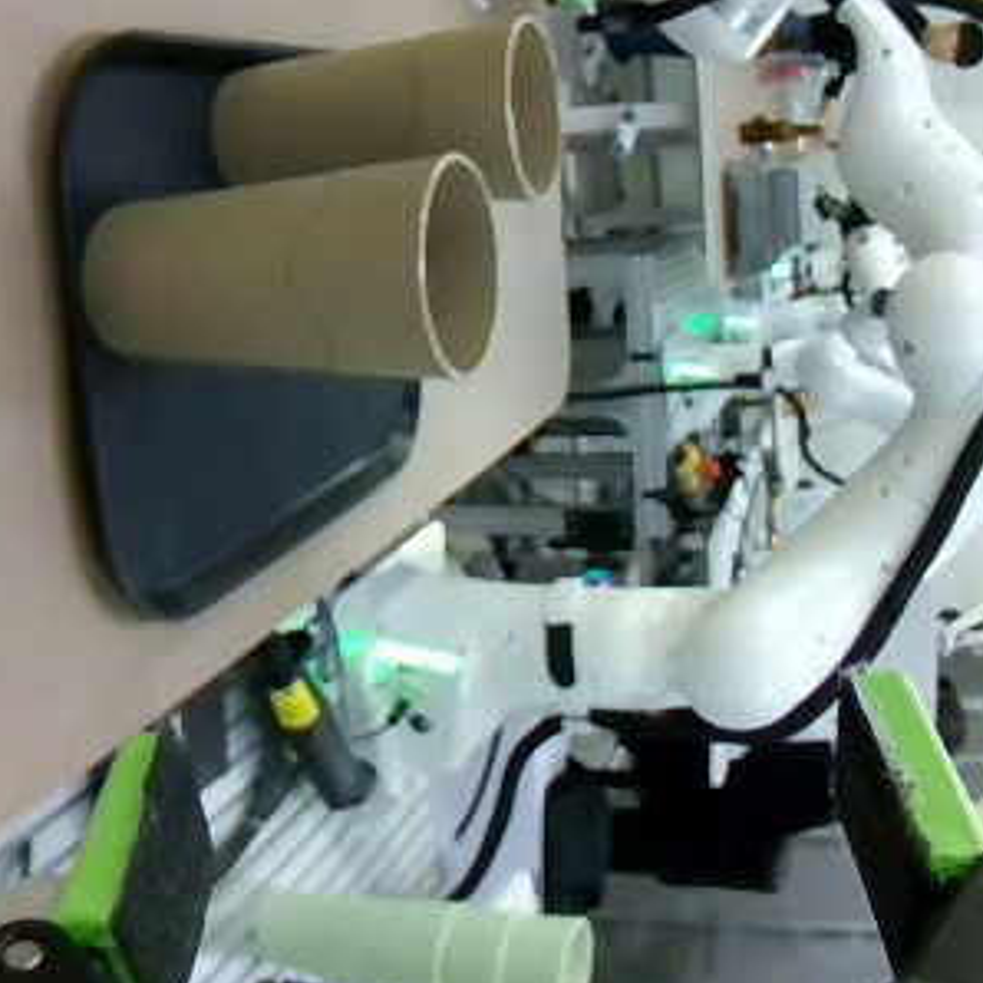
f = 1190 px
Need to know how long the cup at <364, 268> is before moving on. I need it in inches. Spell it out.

Seven inches

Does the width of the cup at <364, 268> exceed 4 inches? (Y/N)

N

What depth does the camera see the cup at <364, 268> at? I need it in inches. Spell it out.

Seventeen inches

